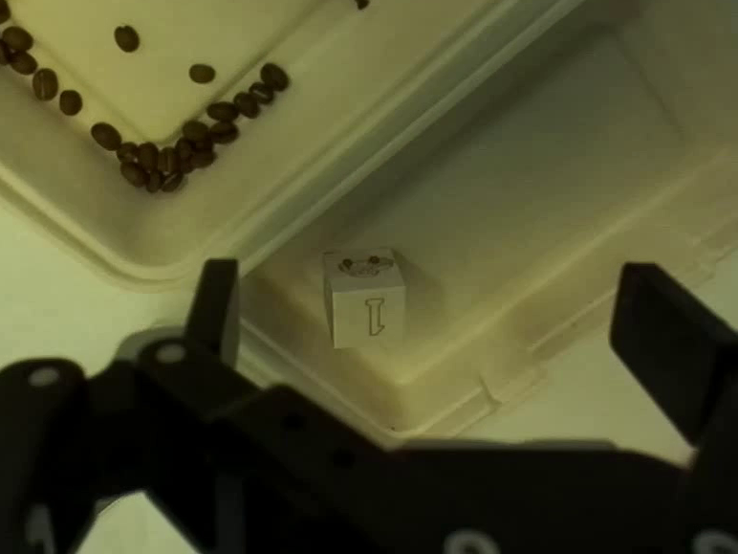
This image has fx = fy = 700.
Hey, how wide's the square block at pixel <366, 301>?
0.033 m
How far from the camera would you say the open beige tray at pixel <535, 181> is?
0.301 m
